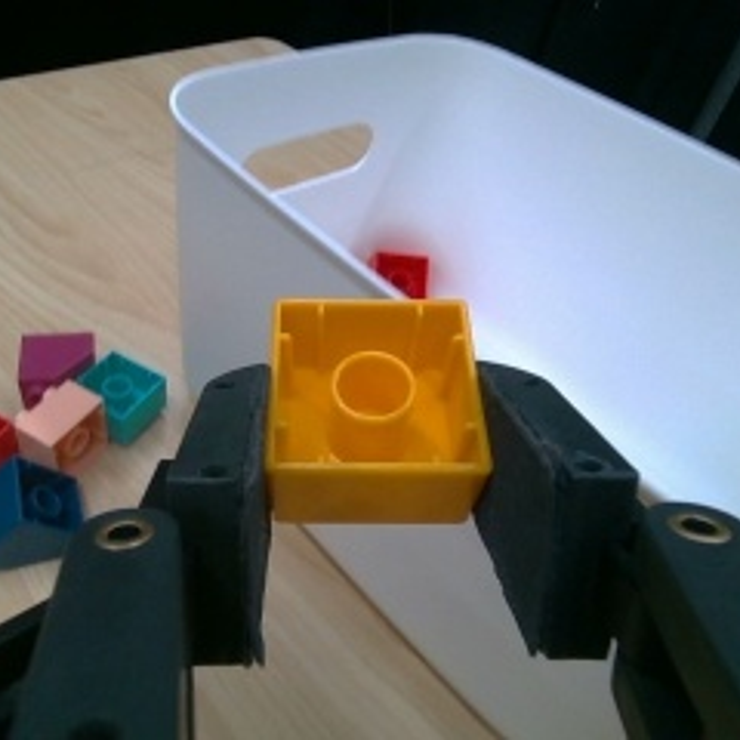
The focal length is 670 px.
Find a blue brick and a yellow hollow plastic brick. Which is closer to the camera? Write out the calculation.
Blue brick: pixel (118, 377), depth ≈ 30.6 cm
Yellow hollow plastic brick: pixel (377, 445), depth ≈ 9.7 cm
Depths: 9.7 < 30.6
Answer: yellow hollow plastic brick
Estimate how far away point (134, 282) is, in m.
0.389
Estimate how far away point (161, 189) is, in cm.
46.3
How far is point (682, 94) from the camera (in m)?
2.006
